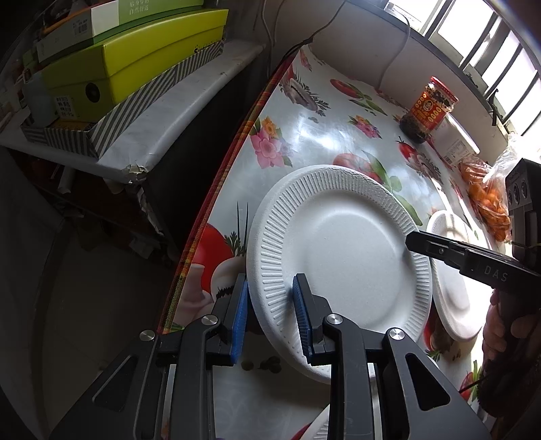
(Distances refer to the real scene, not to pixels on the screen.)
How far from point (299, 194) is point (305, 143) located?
8.6 cm

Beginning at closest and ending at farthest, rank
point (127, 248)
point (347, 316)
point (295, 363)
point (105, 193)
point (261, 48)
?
1. point (295, 363)
2. point (347, 316)
3. point (261, 48)
4. point (105, 193)
5. point (127, 248)

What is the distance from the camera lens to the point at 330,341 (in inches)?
2.78

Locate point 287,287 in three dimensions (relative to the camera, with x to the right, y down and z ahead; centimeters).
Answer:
(1.1, 3.6, 12.0)

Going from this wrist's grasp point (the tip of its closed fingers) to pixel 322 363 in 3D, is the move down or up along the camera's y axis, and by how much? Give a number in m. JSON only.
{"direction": "down", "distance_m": 0.017}

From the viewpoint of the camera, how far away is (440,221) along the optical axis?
197mm

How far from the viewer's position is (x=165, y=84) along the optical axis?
0.191 meters

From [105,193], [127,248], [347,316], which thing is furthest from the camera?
[127,248]

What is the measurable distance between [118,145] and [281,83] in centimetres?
18.8

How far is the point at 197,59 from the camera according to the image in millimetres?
225

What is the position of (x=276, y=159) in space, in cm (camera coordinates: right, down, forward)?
(0.6, -5.9, 17.6)

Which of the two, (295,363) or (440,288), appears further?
(440,288)

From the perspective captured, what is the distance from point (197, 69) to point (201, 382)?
1.217 feet

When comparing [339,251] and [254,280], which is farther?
[339,251]

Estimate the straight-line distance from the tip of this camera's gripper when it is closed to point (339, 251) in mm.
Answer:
58

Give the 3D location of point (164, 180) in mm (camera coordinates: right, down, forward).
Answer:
(-133, -60, 235)

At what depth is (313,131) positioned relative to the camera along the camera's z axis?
0.213 metres

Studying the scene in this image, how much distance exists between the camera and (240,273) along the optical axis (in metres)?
0.121

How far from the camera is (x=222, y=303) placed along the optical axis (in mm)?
93

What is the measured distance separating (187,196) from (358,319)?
31.2cm

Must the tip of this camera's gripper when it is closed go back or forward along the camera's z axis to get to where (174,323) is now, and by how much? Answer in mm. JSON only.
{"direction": "back", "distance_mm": 31}

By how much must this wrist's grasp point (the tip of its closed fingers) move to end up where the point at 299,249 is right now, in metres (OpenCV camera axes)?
(0.020, -0.020, 0.006)

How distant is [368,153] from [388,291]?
16.7 centimetres

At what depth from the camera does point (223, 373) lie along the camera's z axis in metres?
0.102

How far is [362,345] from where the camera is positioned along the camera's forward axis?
0.202 ft

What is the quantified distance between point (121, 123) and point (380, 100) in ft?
1.572

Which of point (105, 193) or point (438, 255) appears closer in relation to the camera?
point (438, 255)
